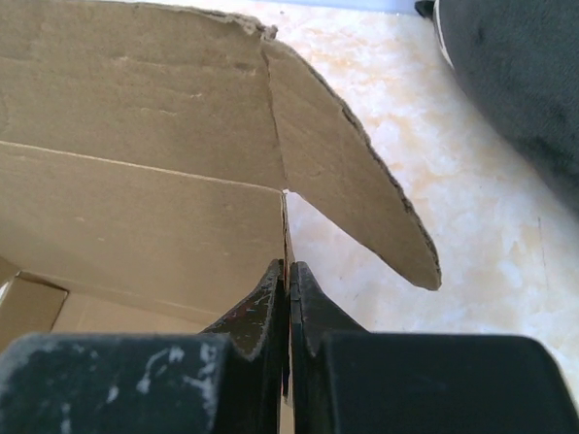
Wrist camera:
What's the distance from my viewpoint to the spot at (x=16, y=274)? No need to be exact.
Around 32 centimetres.

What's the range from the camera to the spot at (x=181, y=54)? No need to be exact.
Looks like 10 centimetres.

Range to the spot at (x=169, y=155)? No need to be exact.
That's 14 centimetres.

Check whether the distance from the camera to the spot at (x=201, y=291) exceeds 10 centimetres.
Yes

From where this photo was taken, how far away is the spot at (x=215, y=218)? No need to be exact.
It's roughly 17 centimetres from the lens.

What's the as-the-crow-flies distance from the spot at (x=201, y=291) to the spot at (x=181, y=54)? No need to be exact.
The distance is about 19 centimetres.

